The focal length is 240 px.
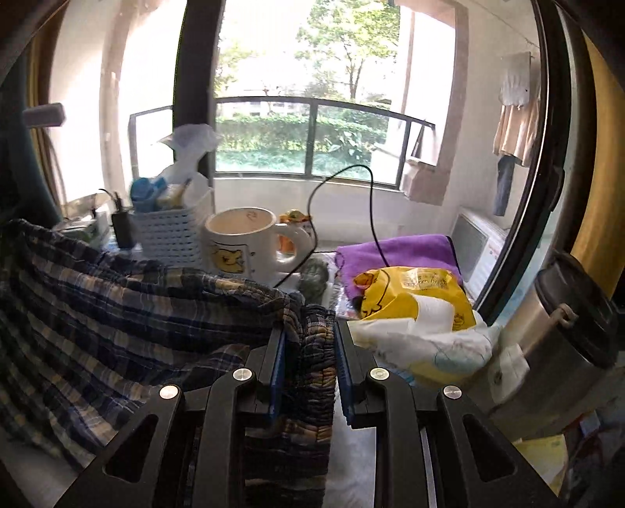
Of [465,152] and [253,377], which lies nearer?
[253,377]

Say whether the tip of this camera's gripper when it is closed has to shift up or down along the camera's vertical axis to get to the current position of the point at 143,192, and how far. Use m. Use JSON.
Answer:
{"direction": "up", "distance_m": 0.129}

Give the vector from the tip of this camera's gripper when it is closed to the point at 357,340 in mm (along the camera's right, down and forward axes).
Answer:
(35, 20, 48)

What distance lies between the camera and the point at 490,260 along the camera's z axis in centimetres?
129.1

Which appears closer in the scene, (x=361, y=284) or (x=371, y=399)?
(x=371, y=399)

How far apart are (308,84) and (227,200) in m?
1.081

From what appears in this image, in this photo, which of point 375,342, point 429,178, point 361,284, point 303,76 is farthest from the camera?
point 429,178

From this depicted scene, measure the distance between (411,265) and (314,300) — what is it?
0.164m

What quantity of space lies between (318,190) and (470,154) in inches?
49.50

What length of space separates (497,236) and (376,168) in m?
1.101

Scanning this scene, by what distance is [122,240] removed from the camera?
1.074 ft

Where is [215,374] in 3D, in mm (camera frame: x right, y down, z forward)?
(-54, 61, 120)

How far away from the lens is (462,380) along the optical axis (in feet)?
0.398

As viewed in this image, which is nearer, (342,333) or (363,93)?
(342,333)

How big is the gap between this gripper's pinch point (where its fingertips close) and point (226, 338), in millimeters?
53

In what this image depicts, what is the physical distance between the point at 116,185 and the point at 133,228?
1.908 meters

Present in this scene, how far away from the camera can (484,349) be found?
0.336ft

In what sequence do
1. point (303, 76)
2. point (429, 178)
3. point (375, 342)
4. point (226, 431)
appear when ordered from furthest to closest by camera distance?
1. point (429, 178)
2. point (303, 76)
3. point (375, 342)
4. point (226, 431)

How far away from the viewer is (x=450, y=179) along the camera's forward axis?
1584 mm

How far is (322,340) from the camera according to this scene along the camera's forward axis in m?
0.111

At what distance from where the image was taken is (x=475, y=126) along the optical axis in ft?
4.111

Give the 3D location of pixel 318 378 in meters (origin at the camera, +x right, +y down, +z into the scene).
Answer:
(0.004, 0.049, 0.098)

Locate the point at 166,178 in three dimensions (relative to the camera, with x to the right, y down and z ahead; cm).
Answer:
(-20.5, -12.7, 28.4)

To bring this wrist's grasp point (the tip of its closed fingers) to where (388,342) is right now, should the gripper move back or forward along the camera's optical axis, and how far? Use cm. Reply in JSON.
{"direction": "forward", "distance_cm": 2.6}

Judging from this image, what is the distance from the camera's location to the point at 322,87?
4.615 ft

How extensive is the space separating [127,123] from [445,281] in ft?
7.675

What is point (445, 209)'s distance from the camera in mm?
1745
